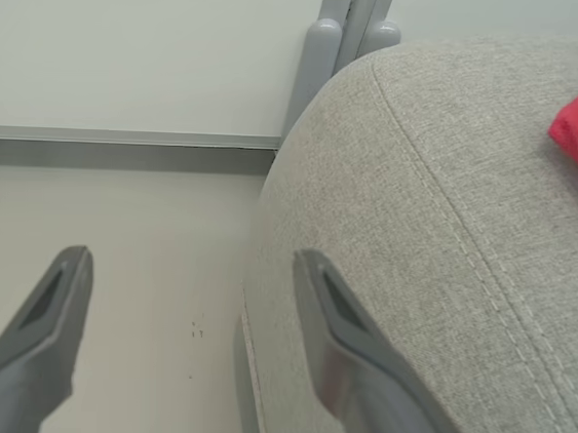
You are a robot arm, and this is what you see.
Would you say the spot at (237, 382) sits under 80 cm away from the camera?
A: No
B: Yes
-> B
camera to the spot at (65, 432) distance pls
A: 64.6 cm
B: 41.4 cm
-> B
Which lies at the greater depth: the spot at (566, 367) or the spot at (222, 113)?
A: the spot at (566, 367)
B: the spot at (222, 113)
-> B
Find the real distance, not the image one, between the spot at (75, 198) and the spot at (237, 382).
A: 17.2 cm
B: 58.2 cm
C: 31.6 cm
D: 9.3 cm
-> C
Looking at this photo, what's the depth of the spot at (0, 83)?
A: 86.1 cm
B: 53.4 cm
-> B
